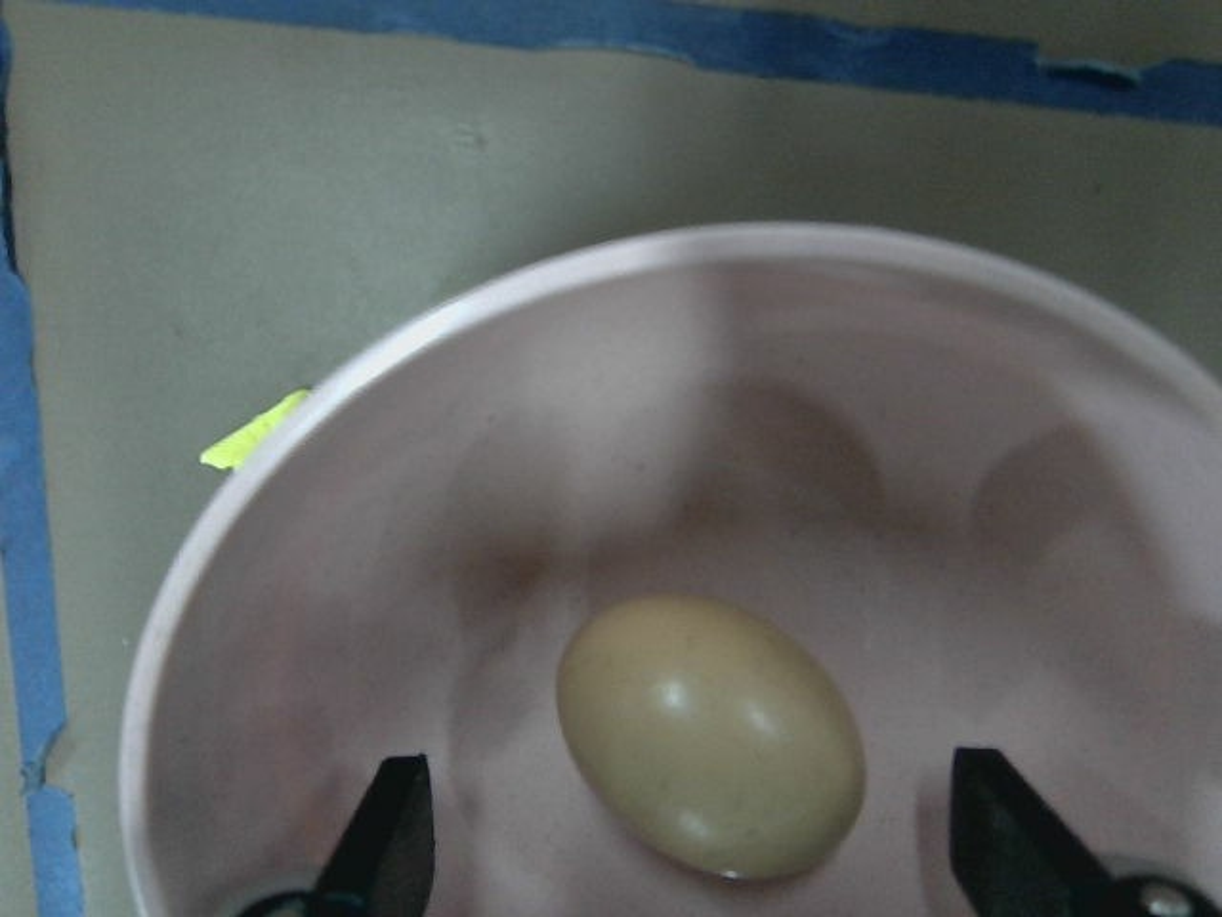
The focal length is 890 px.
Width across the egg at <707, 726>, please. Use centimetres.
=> about 5.6 cm
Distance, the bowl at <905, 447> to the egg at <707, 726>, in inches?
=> about 2.2 in
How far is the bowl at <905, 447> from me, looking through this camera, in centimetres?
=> about 14.8 cm
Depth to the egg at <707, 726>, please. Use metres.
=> about 0.142 m
